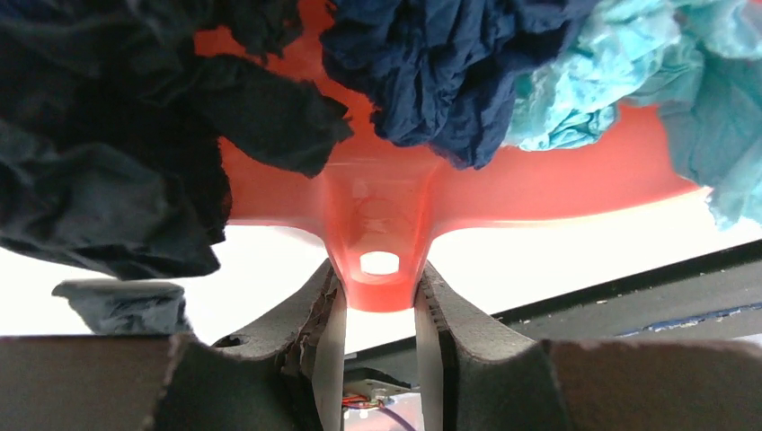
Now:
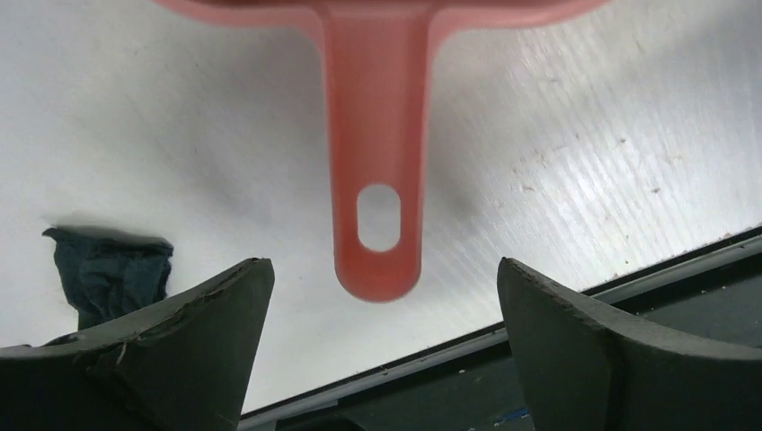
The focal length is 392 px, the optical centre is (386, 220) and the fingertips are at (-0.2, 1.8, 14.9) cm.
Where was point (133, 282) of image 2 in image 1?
[152, 317]
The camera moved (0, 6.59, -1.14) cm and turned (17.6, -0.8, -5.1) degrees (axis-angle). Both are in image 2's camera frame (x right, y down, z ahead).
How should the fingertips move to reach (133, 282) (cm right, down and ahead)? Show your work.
Match in image 1: (152, 317)
Lens distortion: small
Without the rotation = (152, 317) rotated by (-17.6, 0.8, 5.1) degrees = (116, 433)
Shift in y = 433 − 282 = 151 px
Pixels from centre = 433 − 220 = 213 px
Depth = (focal length × move down − pixels from centre × move ahead) ÷ shift = (392 × 6.59 − 213 × (-1.14)) ÷ 151 = (2583.28 − (-242.82)) ÷ 151 = 2826.1 ÷ 151 = 18.7 cm
Right of the camera = (x − centre x) × depth ÷ focal length = (133 − 386) × 18.7 ÷ 392 = -12.1 cm
Down from the camera = (y − centre y) × depth ÷ focal length = (282 − 220) × 18.7 ÷ 392 = 3.0 cm
From the fingertips = (right, down, depth) − fingertips = (-12.1, 3.0, 18.7) − (-0.2, 1.8, 14.9) = (-11.9, 1.2, 3.8) cm
Between the fingers? no
